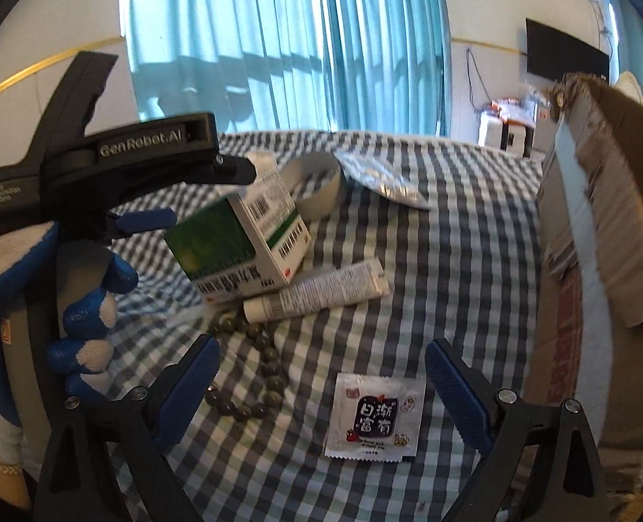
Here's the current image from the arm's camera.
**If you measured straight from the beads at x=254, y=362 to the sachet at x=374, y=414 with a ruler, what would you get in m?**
About 0.094 meters

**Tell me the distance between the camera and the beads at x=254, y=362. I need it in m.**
About 0.185 meters

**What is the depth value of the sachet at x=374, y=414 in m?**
About 0.159 meters

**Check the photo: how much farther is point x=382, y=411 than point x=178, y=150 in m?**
About 0.069 meters

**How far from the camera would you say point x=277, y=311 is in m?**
About 0.200 meters

